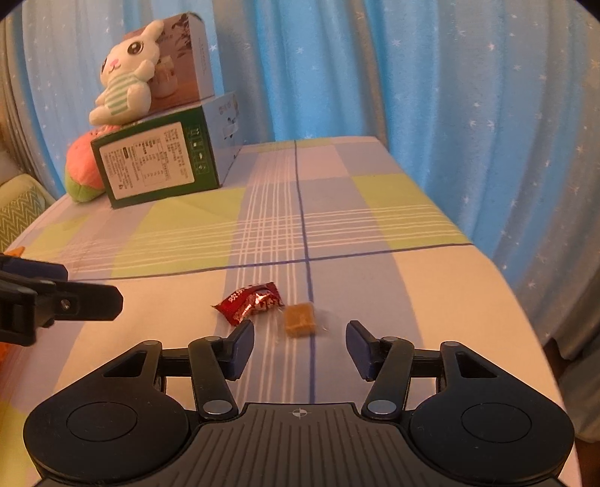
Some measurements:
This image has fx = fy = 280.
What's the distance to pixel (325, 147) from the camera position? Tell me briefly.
Along the camera's viewing axis, pixel (325, 147) is 19.7 inches out.
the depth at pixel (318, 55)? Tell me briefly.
Pixel (318, 55) appears at a camera distance of 21.1 inches.
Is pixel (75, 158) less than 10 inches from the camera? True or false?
false
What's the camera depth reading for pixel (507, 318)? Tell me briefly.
The camera depth at pixel (507, 318) is 6.8 inches.
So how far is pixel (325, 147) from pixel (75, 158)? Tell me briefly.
Between pixel (325, 147) and pixel (75, 158), the distance is 19.7 inches.
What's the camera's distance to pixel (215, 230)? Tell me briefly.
The z-distance from the camera to pixel (215, 230) is 11.9 inches.
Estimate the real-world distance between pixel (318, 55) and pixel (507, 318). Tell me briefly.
Between pixel (318, 55) and pixel (507, 318), the distance is 25.7 inches.
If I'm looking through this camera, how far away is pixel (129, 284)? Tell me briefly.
The distance from the camera to pixel (129, 284) is 9.8 inches.
